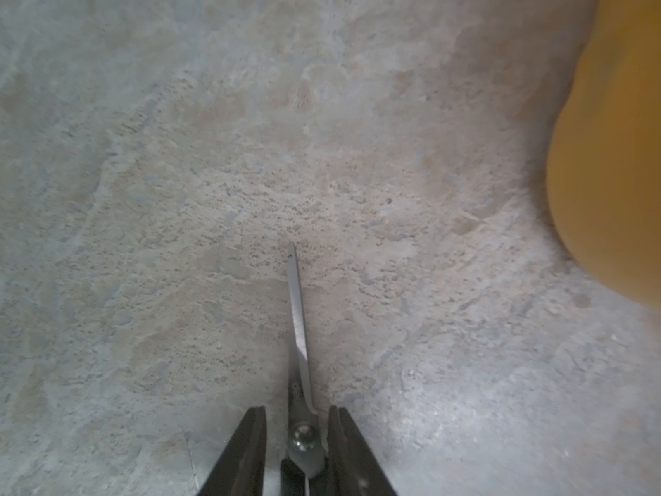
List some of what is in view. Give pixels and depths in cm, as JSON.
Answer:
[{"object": "slim blade", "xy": [296, 326], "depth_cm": 9.6}]

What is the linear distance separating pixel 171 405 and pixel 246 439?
42 millimetres

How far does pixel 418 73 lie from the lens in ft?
0.318

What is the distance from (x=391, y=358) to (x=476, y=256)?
4.3cm

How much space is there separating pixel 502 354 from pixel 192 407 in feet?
0.362

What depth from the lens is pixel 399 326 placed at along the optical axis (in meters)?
0.099

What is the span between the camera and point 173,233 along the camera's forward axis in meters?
0.094

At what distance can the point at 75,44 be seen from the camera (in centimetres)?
9.0

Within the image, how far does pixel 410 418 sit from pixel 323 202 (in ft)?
0.252

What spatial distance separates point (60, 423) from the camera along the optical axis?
0.304 ft

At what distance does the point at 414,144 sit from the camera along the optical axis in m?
0.097

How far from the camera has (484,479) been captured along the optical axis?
10.1 centimetres

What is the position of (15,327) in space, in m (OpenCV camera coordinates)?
(-0.118, 0.028, 0.091)

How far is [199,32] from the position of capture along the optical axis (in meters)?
0.092

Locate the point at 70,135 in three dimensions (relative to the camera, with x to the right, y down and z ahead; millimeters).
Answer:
(-93, -38, 90)
